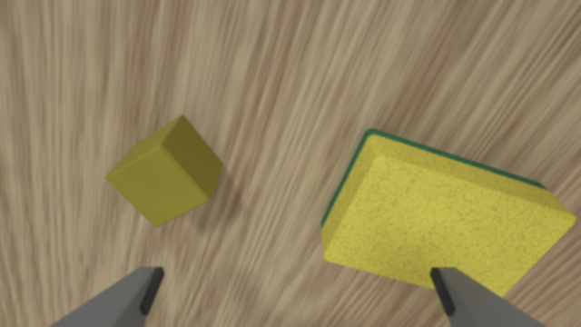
1. Could you tell me how far apart the cube located at 167,173 and point 255,247 really are?
[1] 0.082 m
[2] 0.044 m
[1] 0.082 m
2. What is the depth value of the sponge located at 438,215?
[1] 0.267 m
[2] 0.088 m
[3] 0.153 m
[3] 0.153 m
3. ok so the cube located at 167,173 and point 255,247, which one is further away from the camera in this shot
[1] the cube located at 167,173
[2] point 255,247
[2] point 255,247
4. Which of point 79,270 and point 170,115 is at the greater distance from the camera?
[1] point 79,270
[2] point 170,115
[1] point 79,270
5. Work out how far point 498,120 is from the camera's viewpoint.
[1] 0.160 m
[2] 0.075 m
[3] 0.035 m
[1] 0.160 m
6. Checking: how far is point 60,302 from my camera right now?
[1] 0.236 m
[2] 0.112 m
[1] 0.236 m
7. Distance from point 60,302 to the sponge located at 438,215?
[1] 0.243 m
[2] 0.359 m
[1] 0.243 m
8. For this image, determine the depth of point 506,273.
[1] 0.120 m
[2] 0.170 m
[2] 0.170 m
